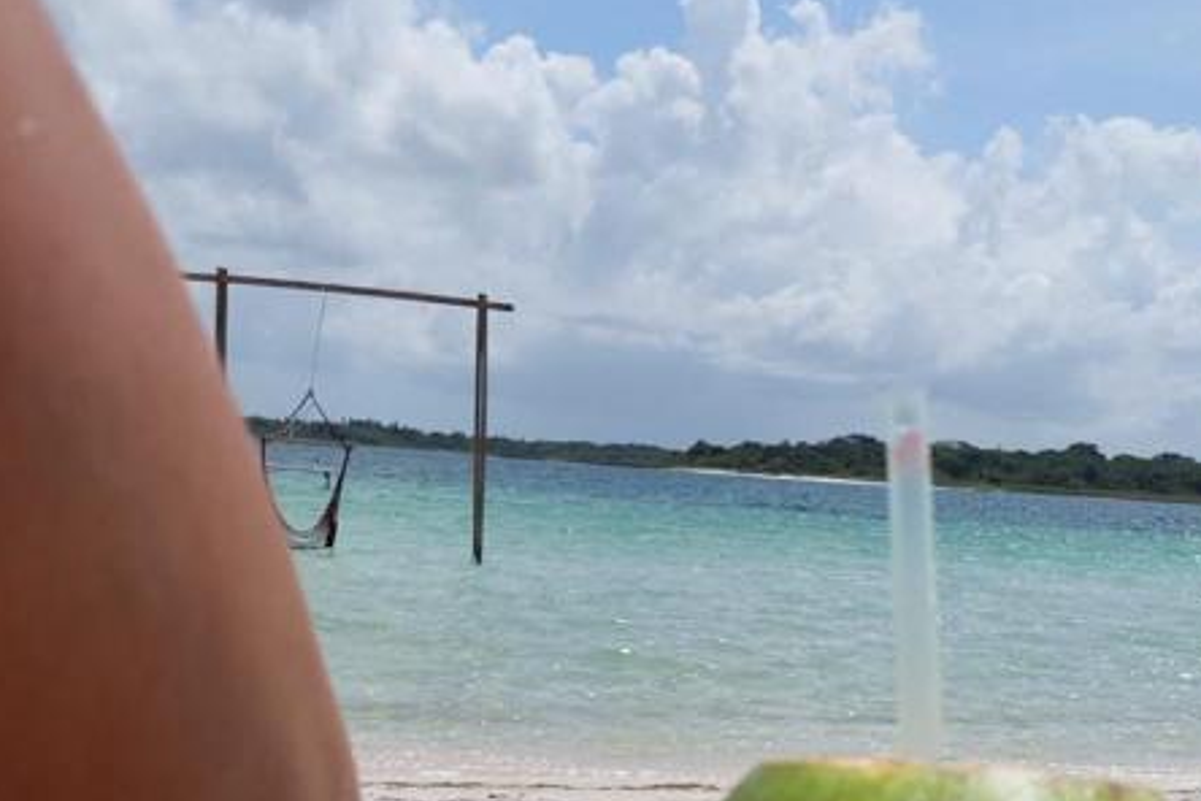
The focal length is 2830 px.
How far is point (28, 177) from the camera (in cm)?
52.9
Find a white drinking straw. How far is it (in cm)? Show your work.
Location: (912, 583)
Opposite edges: (907, 391), (921, 759)
Apparent span = √((921 − 907)² + (759 − 391)²) = 368 px
Actual span ≈ 8.5 cm
Depth = focal length × actual span / apparent span = 2830 × 8.5 / 368 = 65.4 cm
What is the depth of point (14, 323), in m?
0.53
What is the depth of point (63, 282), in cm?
53.6
